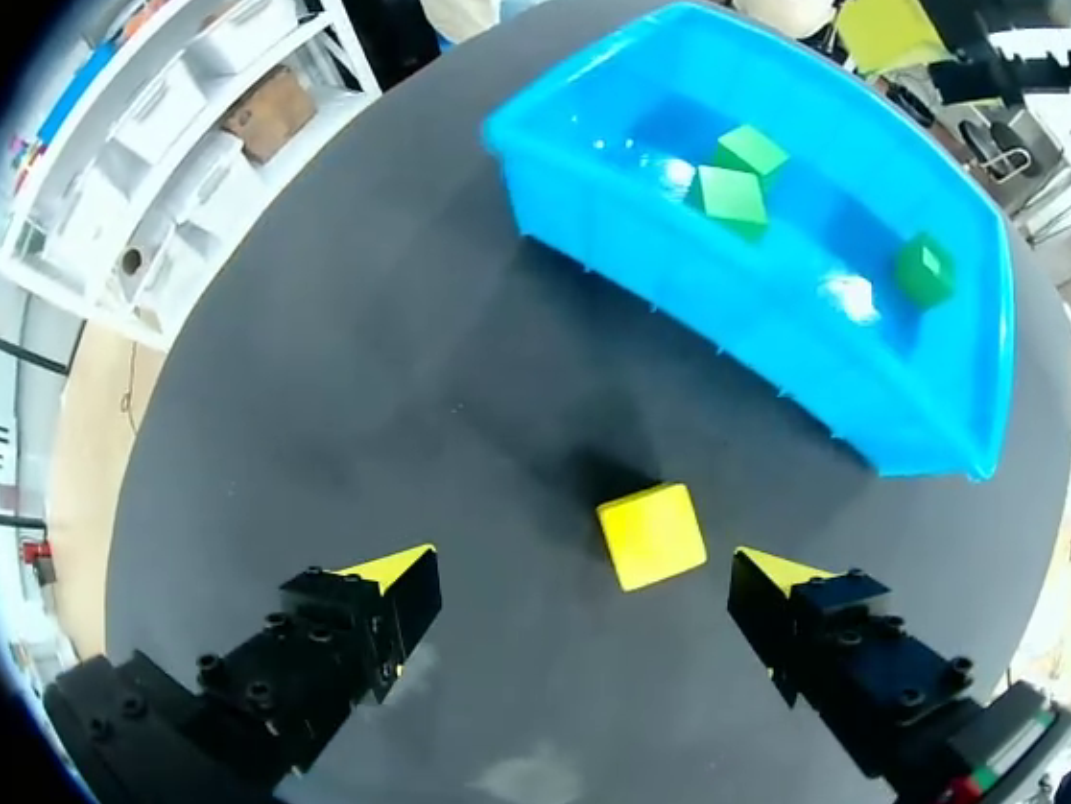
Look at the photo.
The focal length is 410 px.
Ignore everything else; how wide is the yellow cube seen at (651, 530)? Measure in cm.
My estimate is 3 centimeters.

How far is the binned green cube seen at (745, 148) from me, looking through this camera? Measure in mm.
Somewhere near 158 millimeters.

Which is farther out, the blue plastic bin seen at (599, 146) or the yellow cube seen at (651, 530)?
Looks like the blue plastic bin.

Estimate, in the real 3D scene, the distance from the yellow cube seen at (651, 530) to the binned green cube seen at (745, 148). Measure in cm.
Just about 18 centimeters.

